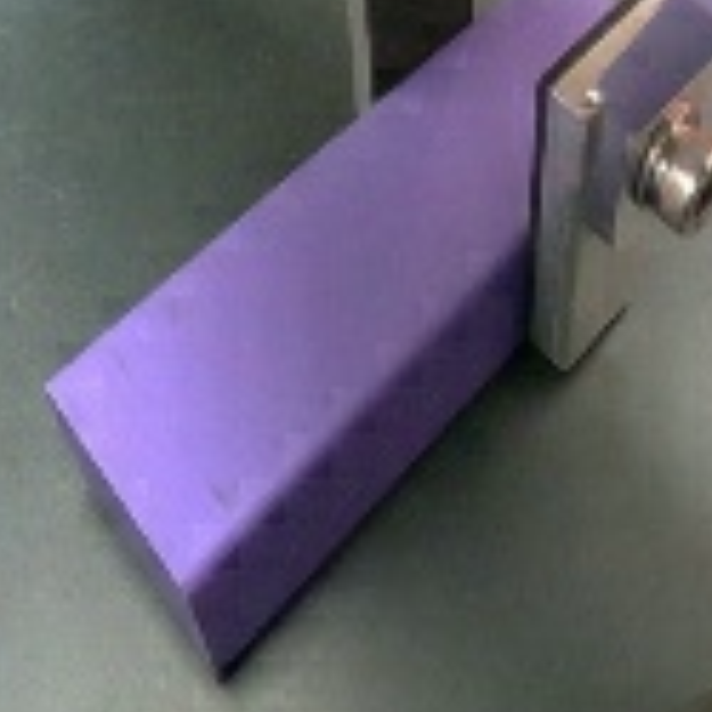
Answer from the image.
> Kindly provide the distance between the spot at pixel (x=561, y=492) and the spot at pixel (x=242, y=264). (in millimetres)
54 millimetres
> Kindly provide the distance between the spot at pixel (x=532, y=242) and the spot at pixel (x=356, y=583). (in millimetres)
47 millimetres
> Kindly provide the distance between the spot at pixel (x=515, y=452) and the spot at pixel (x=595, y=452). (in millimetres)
12 millimetres
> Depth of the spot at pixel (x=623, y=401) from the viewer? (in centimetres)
13.6 centimetres
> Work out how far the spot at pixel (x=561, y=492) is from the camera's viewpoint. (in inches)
5.1 inches
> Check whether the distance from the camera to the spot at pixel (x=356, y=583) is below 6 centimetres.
Nope
